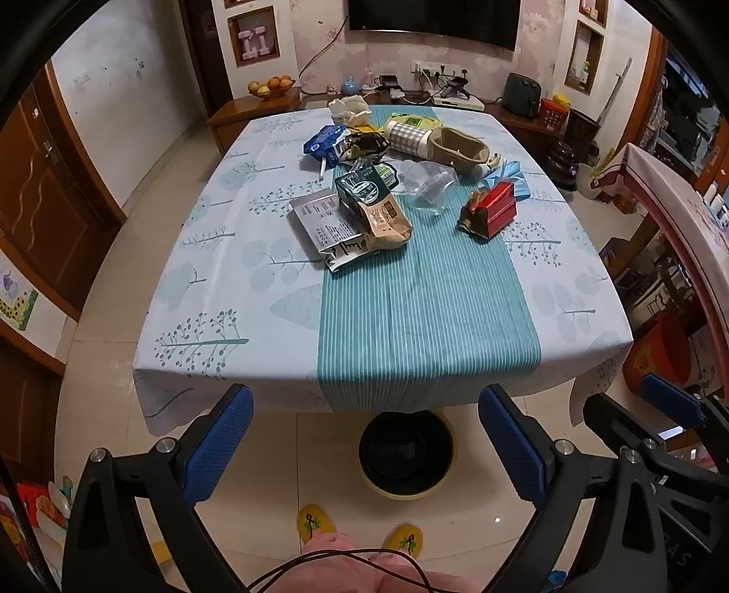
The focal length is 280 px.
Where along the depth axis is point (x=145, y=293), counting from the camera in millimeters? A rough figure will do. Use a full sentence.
In camera coordinates, point (x=145, y=293) has a depth of 1120 mm.

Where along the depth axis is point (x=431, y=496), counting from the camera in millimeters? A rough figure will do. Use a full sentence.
In camera coordinates, point (x=431, y=496) has a depth of 696 mm.

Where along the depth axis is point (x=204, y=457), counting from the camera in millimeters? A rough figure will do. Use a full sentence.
In camera coordinates, point (x=204, y=457) has a depth of 68 mm.

